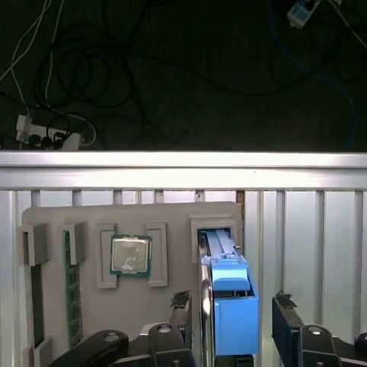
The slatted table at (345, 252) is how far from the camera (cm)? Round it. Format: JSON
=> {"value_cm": 29}
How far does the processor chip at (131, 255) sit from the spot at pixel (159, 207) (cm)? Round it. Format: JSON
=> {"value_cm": 5}
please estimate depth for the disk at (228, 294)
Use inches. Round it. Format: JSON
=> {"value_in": 6}
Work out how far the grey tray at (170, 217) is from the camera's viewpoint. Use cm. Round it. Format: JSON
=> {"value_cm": 29}
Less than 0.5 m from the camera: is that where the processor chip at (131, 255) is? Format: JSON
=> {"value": true}
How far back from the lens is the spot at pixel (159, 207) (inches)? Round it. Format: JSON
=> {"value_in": 11}
